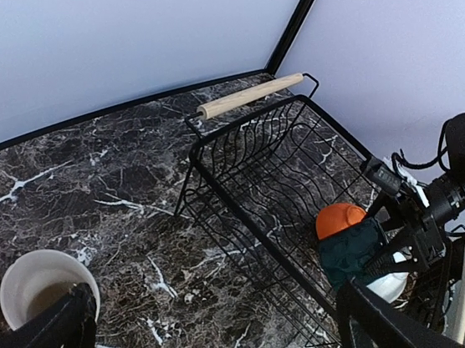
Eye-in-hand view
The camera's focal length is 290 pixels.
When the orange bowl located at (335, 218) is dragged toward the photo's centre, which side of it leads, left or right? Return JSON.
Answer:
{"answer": "left"}
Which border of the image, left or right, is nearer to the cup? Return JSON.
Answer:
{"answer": "left"}
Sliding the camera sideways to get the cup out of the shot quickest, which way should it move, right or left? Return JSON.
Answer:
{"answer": "right"}
